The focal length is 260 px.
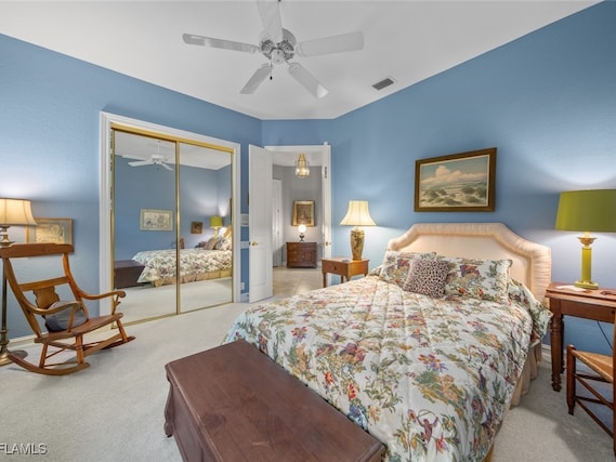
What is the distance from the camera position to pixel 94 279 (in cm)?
312

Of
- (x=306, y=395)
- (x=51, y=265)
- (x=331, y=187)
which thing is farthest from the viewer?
(x=331, y=187)

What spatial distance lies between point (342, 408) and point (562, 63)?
329 centimetres

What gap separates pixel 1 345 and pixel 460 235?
15.0 ft

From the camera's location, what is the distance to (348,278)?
3612 millimetres

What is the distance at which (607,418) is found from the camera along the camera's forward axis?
1.64 m

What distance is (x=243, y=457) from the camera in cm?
94

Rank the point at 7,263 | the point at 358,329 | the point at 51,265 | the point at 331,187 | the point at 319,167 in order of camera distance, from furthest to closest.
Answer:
the point at 319,167 → the point at 331,187 → the point at 51,265 → the point at 7,263 → the point at 358,329

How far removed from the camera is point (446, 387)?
106cm

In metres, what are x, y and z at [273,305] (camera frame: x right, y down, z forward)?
(-0.26, 0.58, 2.04)

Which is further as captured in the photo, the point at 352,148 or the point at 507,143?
the point at 352,148

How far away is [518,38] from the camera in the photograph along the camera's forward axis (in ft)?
8.10

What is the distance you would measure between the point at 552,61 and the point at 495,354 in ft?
8.77

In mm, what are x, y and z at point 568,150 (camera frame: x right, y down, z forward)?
(2306, -706, 2214)

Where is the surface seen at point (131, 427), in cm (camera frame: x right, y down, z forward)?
(-111, 124, 171)

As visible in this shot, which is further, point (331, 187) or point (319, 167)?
point (319, 167)

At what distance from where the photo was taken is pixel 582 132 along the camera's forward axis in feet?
7.03

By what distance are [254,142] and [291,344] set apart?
12.3 ft

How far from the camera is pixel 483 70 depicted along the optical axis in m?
2.73

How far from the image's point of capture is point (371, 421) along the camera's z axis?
1074 mm

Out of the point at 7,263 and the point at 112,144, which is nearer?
the point at 7,263

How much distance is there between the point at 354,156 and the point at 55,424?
410 cm

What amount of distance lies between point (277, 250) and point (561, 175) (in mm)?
6350
